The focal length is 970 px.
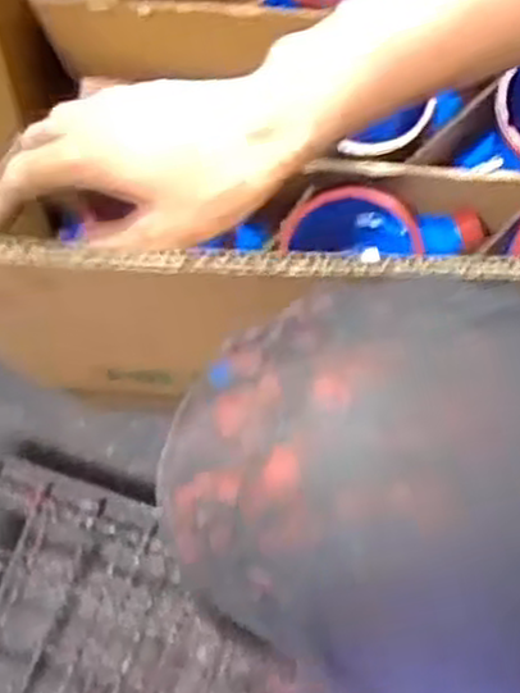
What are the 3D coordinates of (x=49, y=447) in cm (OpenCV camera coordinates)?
(-15.4, 7.3, 76.7)

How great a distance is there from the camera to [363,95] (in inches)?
15.29

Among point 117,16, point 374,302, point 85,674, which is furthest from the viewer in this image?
point 85,674

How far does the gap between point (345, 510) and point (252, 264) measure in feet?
0.410

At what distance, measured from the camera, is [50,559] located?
0.627 metres

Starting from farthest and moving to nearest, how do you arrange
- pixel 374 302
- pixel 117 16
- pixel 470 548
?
pixel 117 16 > pixel 374 302 > pixel 470 548

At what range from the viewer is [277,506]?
0.272 meters

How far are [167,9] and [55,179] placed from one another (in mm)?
165

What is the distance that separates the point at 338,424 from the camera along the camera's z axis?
0.269m

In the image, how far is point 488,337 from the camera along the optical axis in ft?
0.925

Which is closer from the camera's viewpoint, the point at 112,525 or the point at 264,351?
the point at 264,351

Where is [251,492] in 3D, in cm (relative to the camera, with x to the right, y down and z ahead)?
(-0.1, 3.9, 27.6)

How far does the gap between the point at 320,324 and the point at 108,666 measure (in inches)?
15.60

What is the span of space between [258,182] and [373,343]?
152 mm

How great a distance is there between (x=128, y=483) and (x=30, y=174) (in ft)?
1.190

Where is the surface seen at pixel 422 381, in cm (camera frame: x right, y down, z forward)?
(4.5, 0.9, 26.9)

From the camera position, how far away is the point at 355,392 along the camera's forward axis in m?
0.270

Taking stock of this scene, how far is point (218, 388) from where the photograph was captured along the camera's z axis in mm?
300

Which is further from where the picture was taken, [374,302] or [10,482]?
[10,482]

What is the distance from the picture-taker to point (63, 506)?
630 mm

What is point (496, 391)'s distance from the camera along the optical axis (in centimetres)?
26.7

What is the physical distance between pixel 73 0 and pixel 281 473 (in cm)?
38.2

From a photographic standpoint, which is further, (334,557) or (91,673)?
(91,673)
